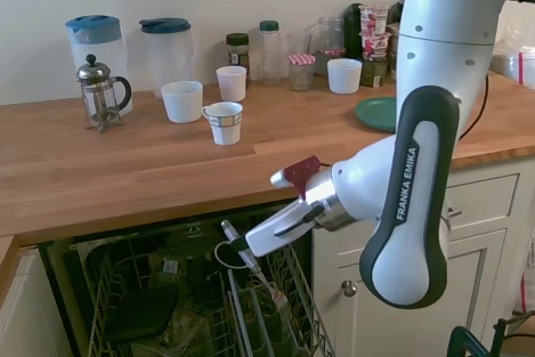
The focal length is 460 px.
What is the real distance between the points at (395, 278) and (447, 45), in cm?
26.6
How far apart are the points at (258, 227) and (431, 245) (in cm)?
21.9
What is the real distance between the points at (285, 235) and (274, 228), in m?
0.017
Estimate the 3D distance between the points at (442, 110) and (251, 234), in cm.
28.9
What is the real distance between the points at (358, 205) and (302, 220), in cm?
7.8
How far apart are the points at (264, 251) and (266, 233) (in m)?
0.025
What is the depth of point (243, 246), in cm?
70.6
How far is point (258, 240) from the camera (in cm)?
59.2
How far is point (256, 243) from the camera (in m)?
0.593
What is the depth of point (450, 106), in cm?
48.3
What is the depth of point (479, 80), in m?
0.510
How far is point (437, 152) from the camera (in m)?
0.484
